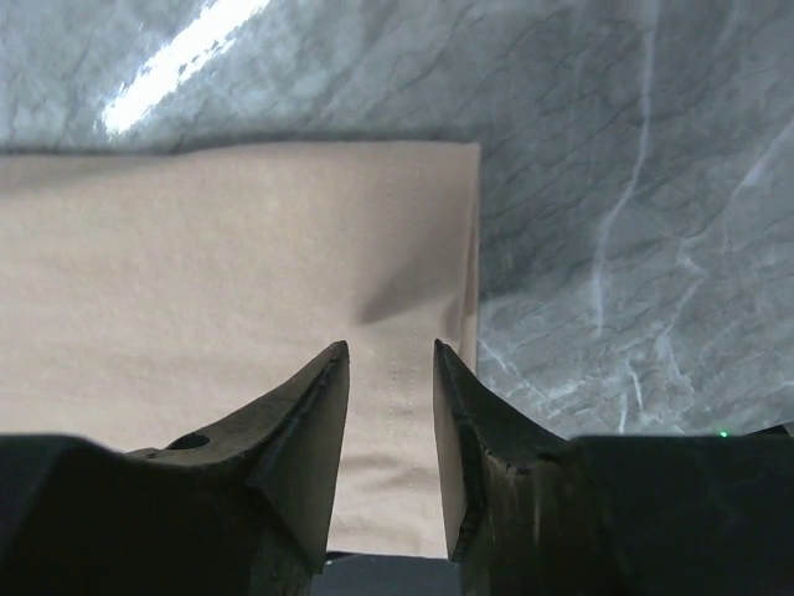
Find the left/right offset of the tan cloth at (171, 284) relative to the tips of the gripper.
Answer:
left 3.0 inches
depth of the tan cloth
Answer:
6.5 inches
